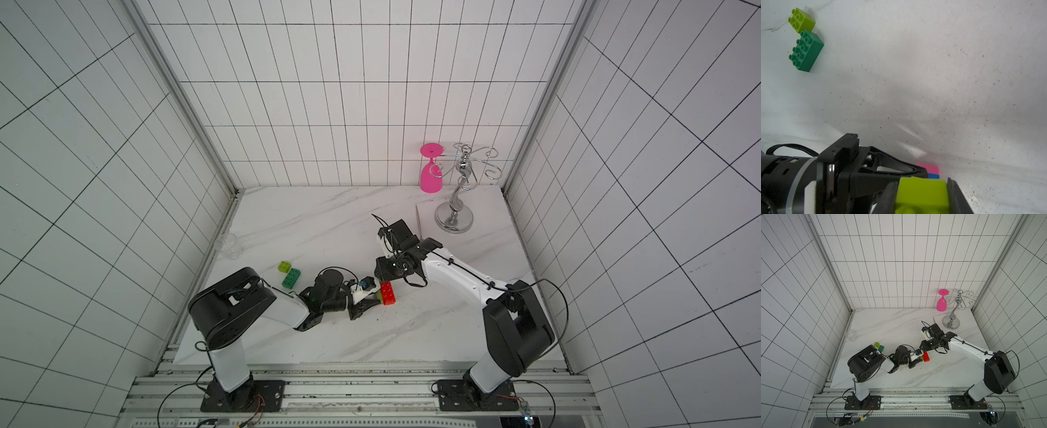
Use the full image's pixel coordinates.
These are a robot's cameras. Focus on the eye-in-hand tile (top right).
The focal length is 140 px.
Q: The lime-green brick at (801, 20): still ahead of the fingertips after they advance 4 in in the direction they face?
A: Yes.
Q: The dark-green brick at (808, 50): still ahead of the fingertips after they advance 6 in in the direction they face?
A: Yes.
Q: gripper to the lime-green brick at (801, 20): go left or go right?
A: left
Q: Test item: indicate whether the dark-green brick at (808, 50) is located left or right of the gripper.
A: left
